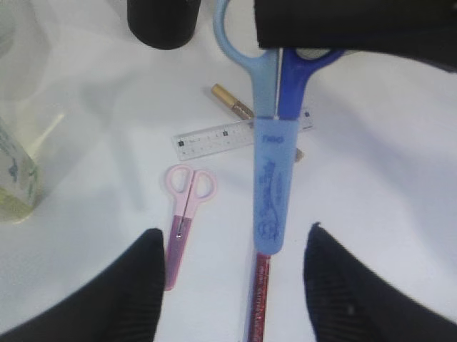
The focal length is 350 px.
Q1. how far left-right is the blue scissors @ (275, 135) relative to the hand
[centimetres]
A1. 1.7 cm right.

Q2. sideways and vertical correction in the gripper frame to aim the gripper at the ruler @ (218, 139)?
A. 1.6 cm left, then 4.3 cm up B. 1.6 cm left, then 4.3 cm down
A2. B

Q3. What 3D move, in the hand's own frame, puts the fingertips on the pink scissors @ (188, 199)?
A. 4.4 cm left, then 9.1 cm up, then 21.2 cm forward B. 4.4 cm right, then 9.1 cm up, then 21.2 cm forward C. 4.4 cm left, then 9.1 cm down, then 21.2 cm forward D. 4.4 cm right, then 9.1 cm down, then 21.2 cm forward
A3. C

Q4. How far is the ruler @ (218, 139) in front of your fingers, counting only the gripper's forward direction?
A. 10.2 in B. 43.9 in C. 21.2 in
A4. A

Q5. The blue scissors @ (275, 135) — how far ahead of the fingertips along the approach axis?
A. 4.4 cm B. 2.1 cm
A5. A

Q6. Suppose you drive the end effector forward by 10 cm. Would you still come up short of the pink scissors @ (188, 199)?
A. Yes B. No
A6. A

